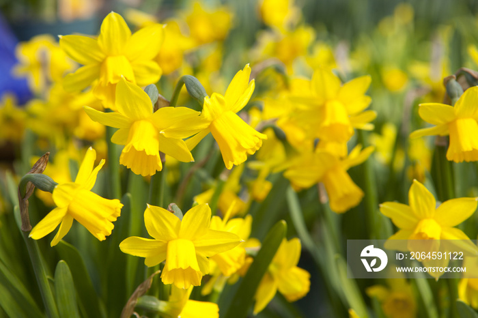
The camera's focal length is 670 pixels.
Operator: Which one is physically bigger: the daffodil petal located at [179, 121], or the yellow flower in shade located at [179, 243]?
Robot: yellow flower in shade
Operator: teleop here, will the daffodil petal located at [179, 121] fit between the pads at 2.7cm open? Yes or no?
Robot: Yes
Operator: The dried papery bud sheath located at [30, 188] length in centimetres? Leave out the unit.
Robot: 3.5
